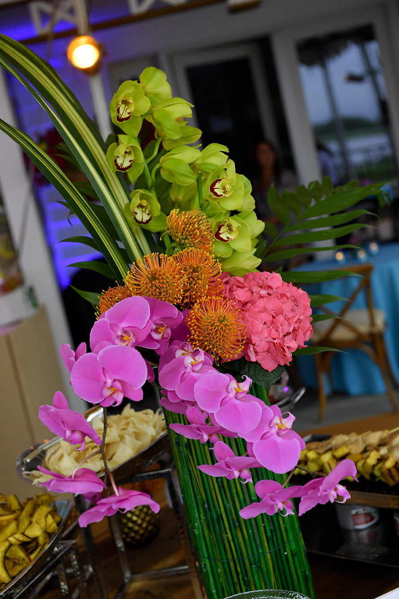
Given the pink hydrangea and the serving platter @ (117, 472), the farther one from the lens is the serving platter.
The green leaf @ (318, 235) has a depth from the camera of 6 ft.
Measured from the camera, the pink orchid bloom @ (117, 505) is 4 ft away.
